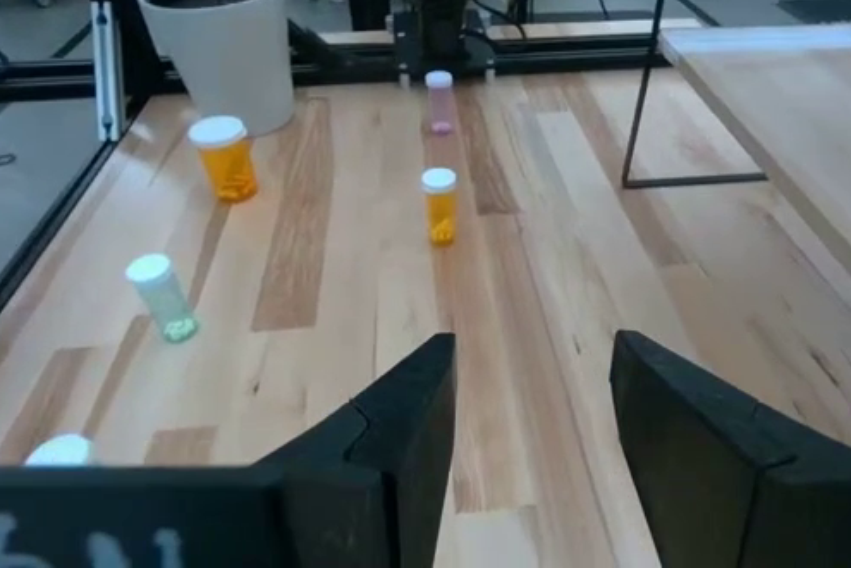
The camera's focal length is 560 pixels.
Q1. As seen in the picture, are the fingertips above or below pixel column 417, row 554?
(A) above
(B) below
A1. (A) above

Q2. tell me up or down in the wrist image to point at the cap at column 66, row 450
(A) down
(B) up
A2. (A) down

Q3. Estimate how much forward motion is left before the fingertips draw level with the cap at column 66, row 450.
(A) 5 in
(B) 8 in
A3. (A) 5 in

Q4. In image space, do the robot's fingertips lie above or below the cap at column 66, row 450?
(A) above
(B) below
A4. (A) above

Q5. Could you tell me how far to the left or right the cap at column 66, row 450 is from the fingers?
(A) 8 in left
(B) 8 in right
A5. (A) 8 in left

